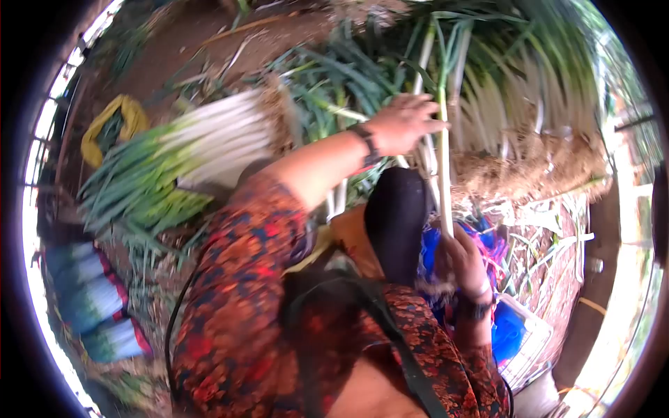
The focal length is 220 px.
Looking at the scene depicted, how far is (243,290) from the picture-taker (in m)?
0.158

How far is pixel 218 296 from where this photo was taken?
5.74 inches

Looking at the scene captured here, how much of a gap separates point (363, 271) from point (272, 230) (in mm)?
228

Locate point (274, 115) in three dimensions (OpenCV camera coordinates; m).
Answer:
(-0.169, -0.248, 0.477)

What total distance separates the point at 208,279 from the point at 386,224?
29.2cm

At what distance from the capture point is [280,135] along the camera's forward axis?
48.1cm

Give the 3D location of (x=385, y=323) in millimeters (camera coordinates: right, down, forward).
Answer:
(47, 122, 214)

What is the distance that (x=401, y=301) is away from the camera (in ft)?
0.954

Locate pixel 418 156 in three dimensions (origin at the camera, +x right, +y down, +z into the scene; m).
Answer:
(0.293, -0.226, 0.771)

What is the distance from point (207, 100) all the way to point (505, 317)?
66.30 inches

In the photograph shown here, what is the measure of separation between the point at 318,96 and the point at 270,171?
2.331 ft

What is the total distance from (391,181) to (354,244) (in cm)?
15.2

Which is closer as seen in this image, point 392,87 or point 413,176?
point 413,176

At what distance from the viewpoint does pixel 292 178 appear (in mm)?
241

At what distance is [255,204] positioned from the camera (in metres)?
0.213

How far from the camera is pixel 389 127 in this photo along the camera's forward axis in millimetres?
303

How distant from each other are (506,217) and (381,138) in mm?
784

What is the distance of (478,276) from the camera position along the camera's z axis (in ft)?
0.962

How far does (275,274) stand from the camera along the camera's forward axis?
199 mm
